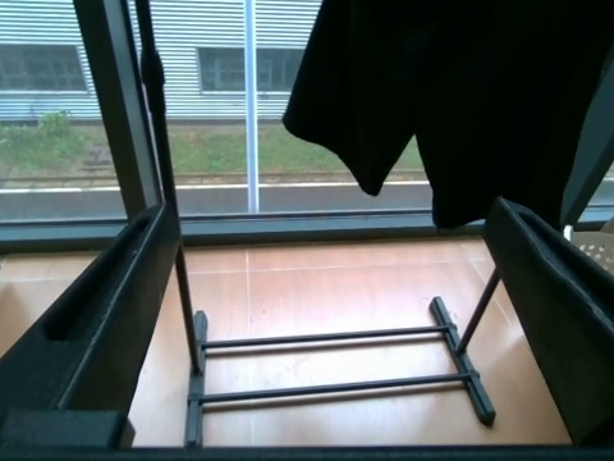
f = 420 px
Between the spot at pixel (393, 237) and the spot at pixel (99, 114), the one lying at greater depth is the spot at pixel (393, 237).
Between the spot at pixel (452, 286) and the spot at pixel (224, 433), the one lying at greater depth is the spot at pixel (452, 286).
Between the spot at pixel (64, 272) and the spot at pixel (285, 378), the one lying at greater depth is the spot at pixel (64, 272).
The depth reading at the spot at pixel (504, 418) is 3.5 feet.
